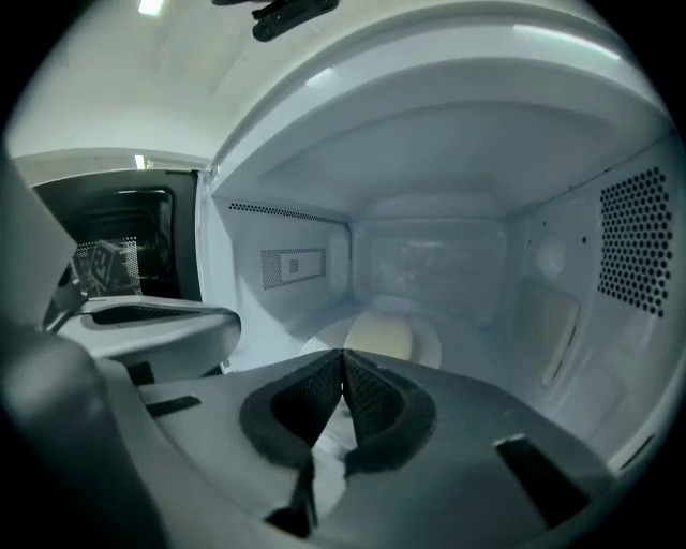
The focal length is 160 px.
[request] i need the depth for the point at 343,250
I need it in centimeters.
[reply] 33
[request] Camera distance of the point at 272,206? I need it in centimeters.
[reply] 19
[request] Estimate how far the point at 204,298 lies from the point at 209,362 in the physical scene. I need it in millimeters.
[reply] 101
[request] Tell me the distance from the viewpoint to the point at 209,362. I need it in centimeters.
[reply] 7
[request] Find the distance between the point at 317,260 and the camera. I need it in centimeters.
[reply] 29
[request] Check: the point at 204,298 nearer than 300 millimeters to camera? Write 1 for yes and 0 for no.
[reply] 1
